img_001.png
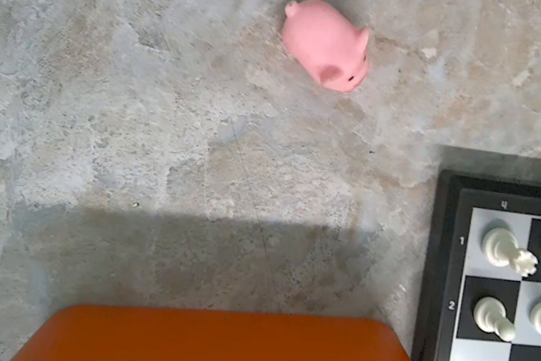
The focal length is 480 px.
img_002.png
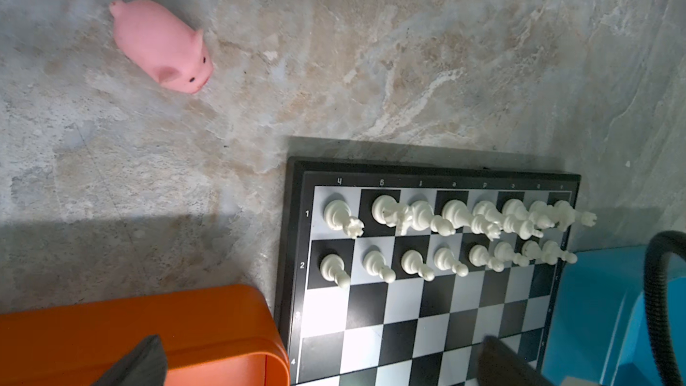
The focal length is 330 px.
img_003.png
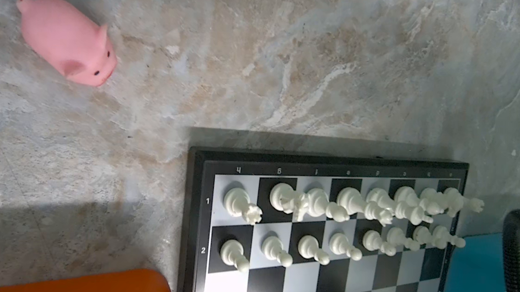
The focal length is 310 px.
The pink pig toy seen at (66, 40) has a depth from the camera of 151 millimeters.
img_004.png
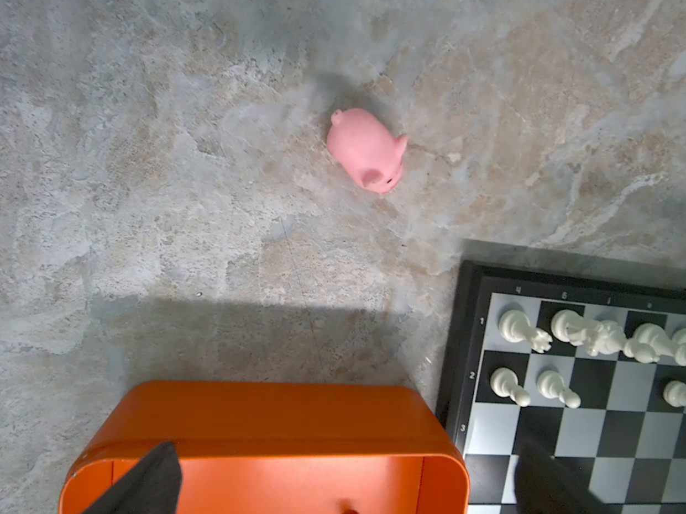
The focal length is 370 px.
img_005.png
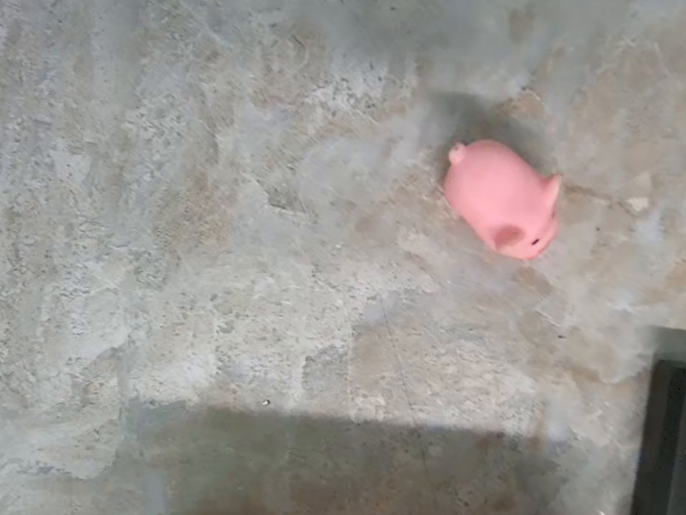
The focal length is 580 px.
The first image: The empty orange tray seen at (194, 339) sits 215 millimeters from the camera.
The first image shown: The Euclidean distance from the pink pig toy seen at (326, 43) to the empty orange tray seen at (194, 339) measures 137 millimeters.
